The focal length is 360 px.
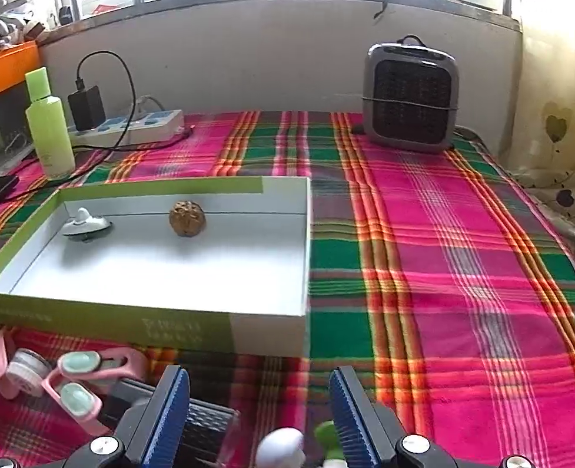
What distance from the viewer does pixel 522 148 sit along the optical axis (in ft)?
1.900

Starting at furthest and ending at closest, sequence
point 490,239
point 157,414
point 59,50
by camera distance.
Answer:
point 59,50, point 490,239, point 157,414

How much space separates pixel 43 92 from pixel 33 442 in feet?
1.322

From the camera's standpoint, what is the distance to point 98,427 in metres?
0.146

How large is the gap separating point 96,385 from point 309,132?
1.368 ft

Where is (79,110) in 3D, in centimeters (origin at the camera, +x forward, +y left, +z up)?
(47.7, 31.6, 20.5)

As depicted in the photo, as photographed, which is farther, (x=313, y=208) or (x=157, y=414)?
(x=313, y=208)

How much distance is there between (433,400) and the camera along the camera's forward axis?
0.545ft

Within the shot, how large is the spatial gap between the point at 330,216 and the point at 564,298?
8.36 inches

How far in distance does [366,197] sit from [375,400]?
0.204 meters

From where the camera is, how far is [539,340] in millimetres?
193

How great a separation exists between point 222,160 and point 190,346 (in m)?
0.267

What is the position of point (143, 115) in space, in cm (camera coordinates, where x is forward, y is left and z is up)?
(51.1, 21.6, 18.9)

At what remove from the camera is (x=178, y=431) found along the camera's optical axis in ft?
0.283

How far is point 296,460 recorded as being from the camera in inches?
5.07

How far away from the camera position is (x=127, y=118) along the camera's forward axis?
1.702 feet

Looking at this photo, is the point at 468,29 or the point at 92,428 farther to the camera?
the point at 468,29

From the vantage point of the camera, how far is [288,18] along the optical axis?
557 millimetres

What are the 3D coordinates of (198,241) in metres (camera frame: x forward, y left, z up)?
(0.280, 0.070, -0.005)

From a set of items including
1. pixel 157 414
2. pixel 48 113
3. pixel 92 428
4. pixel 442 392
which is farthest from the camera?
pixel 48 113

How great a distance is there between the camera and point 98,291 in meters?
0.236

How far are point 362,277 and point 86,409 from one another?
189 mm
